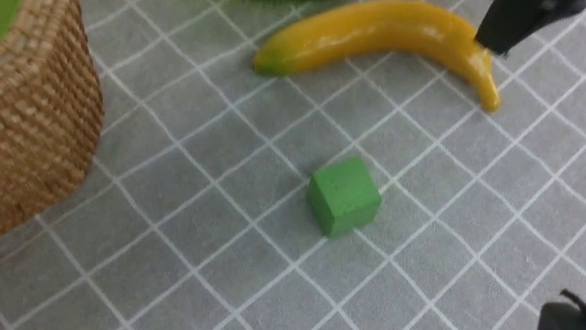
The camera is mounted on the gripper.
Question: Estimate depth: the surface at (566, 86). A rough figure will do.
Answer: 20 inches.

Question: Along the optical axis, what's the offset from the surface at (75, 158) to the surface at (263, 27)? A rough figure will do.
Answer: 5 inches.

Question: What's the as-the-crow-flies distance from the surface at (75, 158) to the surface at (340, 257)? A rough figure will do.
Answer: 7 inches.

